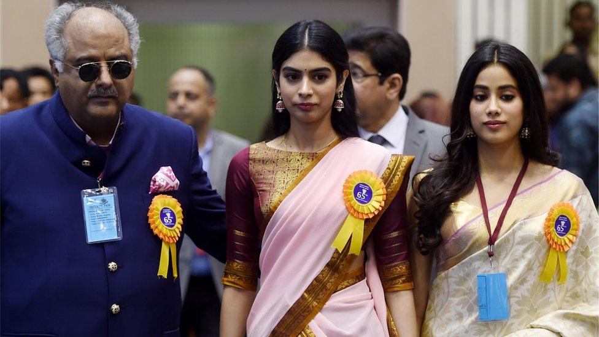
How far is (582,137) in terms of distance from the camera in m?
6.35

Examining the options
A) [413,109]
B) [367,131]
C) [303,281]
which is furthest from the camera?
[413,109]

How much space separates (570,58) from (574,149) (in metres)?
0.96

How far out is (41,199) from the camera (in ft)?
10.9

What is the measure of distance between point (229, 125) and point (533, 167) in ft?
15.2

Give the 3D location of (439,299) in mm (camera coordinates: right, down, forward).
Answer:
(529, 493, 3535)

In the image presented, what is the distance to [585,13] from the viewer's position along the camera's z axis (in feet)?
26.4

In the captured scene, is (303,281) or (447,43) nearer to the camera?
(303,281)

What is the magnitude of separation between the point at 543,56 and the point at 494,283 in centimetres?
530

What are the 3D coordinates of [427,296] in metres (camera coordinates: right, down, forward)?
(0.49, 0.50, 3.62)

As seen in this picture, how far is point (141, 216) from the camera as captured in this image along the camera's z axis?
3.48 m

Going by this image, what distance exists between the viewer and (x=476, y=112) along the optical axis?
3.55 meters

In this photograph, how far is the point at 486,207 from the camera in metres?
3.50

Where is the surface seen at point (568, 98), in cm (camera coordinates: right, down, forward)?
(200, -52, 699)

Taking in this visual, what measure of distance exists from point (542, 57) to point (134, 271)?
5745 millimetres

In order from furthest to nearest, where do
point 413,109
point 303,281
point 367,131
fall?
point 413,109 > point 367,131 > point 303,281

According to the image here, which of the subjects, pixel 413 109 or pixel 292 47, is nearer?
pixel 292 47

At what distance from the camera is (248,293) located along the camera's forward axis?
11.7 ft

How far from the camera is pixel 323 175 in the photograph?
3463 millimetres

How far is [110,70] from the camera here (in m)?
3.37

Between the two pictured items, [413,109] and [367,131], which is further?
[413,109]

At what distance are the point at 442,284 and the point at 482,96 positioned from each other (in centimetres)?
73

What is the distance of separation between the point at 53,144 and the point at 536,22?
567cm
